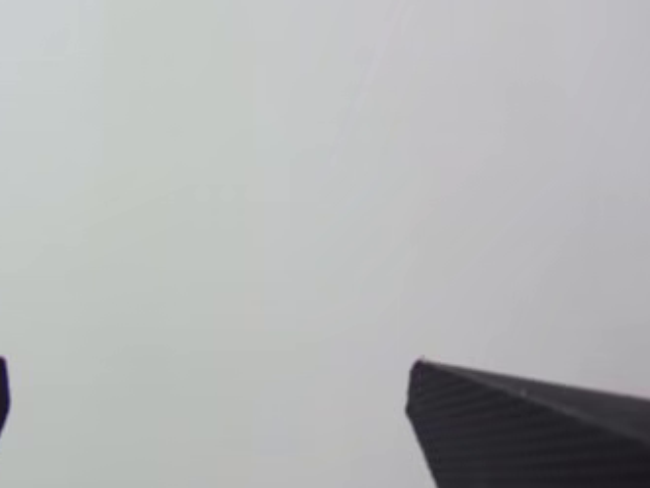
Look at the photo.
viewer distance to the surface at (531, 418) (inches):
2.8
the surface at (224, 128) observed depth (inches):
21.7
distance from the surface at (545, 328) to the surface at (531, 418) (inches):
20.7
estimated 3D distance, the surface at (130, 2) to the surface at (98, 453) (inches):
15.6
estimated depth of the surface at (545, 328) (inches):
22.3
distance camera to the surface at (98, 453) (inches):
21.3
